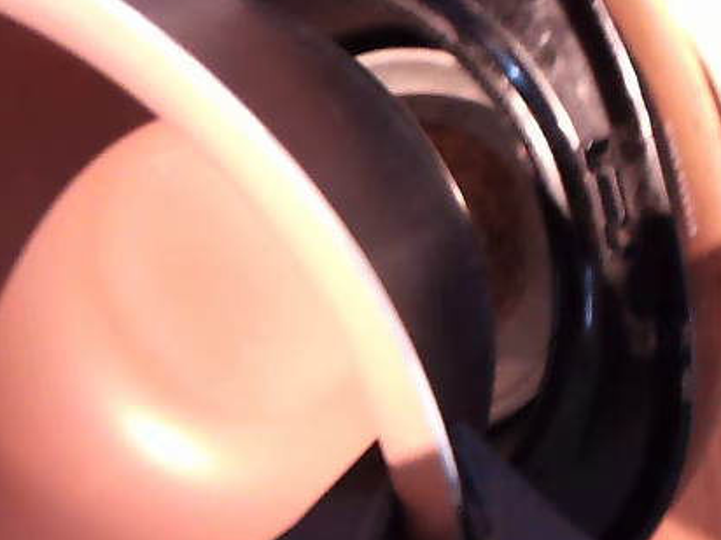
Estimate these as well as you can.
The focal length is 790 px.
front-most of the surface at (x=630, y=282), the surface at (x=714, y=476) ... The surface at (x=630, y=282)
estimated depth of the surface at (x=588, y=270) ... 18.6 cm
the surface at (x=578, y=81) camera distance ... 18.2 cm
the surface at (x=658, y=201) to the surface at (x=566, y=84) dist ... 3.5 cm
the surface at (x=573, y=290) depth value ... 18.9 cm
